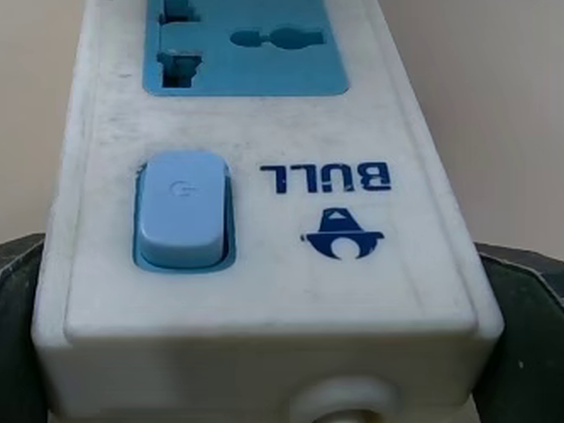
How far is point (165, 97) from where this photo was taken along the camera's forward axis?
0.098 m

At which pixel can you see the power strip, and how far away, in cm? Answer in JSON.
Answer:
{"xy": [253, 112], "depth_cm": 9.7}

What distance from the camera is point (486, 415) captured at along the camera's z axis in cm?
8.6

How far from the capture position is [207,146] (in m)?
0.091

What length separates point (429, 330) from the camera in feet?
0.251

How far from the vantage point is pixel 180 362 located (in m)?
0.076

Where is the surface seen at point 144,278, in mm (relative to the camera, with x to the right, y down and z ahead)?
(-16, 8, 75)

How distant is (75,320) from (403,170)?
0.047 m

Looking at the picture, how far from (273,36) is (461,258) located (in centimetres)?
5.3

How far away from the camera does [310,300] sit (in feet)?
0.249

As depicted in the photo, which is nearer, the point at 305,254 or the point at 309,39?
the point at 305,254

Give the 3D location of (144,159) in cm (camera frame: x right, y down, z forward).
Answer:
(-1.8, -0.7, 8.8)

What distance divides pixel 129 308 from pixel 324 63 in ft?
0.179

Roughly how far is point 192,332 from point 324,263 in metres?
0.018

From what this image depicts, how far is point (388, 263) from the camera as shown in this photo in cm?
8.1

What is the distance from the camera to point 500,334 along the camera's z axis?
3.10 inches

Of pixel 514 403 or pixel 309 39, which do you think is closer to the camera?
pixel 514 403
